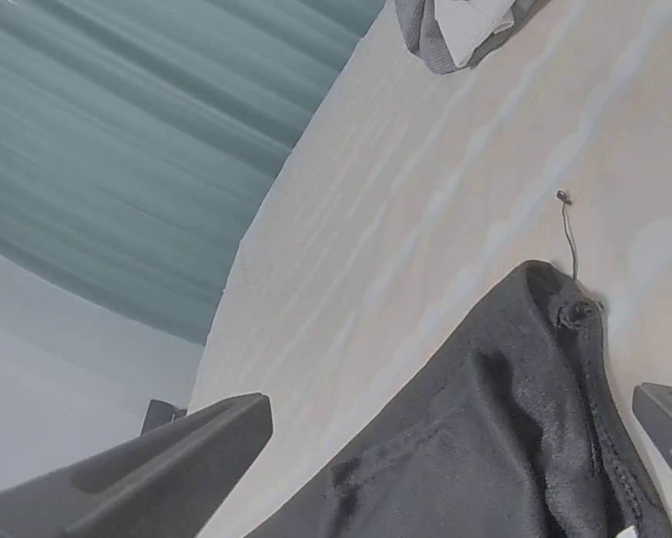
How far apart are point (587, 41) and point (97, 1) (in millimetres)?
1875

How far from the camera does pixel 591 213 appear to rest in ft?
0.447

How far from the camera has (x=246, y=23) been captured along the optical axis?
138.2cm

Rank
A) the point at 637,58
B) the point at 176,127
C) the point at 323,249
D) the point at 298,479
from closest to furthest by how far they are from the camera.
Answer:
the point at 637,58
the point at 298,479
the point at 323,249
the point at 176,127

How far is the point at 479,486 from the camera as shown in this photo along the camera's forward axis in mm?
130

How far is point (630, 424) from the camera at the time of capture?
0.320 feet

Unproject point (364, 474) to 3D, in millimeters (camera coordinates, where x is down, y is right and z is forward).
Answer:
(108, 11, 204)

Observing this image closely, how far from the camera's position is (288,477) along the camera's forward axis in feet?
1.097

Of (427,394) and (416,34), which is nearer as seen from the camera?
(427,394)

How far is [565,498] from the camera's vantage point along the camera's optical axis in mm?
103

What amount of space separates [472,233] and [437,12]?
0.221 metres

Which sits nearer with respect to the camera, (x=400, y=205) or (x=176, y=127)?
(x=400, y=205)

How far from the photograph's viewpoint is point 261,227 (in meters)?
1.210

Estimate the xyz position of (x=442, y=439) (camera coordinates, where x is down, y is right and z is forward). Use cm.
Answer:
(7.2, 4.1, 15.8)

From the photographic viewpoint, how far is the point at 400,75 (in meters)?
0.483

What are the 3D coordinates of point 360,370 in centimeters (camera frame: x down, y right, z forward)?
(7.0, 1.5, 28.0)

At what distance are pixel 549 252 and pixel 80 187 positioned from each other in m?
2.331

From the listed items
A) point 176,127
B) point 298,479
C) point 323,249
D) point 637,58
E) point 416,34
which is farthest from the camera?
point 176,127

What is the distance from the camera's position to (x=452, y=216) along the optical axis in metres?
0.237

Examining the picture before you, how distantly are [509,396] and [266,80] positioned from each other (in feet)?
5.444

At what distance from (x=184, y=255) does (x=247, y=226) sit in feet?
1.451

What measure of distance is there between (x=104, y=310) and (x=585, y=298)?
2.934m

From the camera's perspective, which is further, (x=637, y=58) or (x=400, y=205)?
(x=400, y=205)
